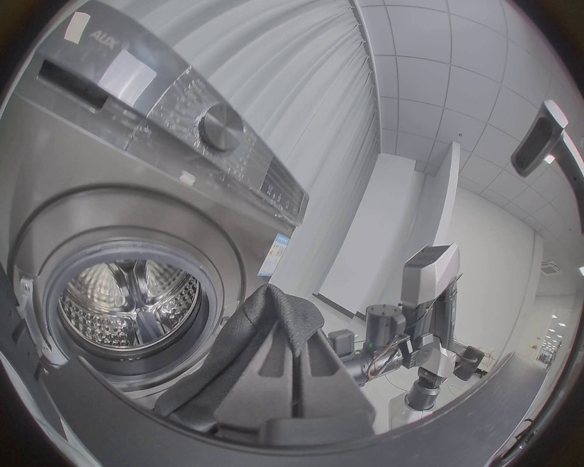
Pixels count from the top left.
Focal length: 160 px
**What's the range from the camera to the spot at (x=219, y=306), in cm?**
30.7 cm from the camera.

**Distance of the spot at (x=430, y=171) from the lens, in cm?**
Maybe 226.4 cm.

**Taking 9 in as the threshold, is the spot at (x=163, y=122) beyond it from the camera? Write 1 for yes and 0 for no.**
0

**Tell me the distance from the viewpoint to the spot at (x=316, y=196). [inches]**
The spot at (x=316, y=196) sits about 51.8 in away.

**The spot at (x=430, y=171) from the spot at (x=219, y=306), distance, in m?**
About 3.648 m, straight-line.

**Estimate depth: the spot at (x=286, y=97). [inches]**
Approximately 27.4 in.

